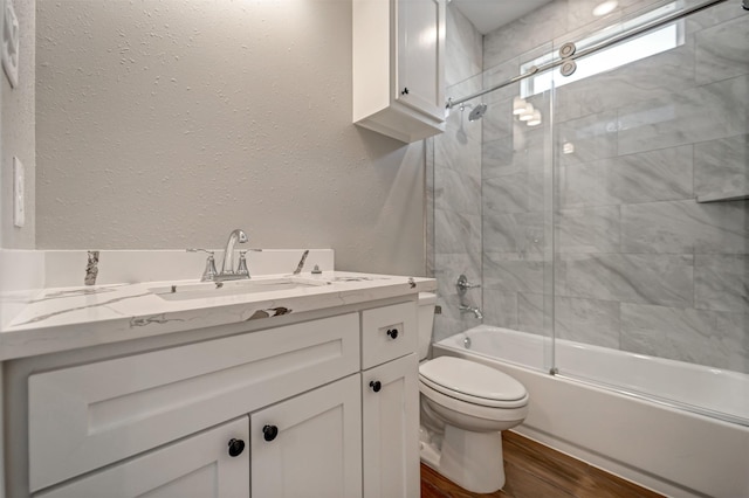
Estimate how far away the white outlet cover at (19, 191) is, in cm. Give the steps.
Edges: (18, 158), (19, 227)
True size: about 13.7 cm
Size in pixels = sqrt((19 - 18)^2 + (227 - 158)^2) = 69 px
Focal length: about 300 px
Distance = focal length * true size / size in pixels = 300 * 13.7 / 69 = 59.6 cm
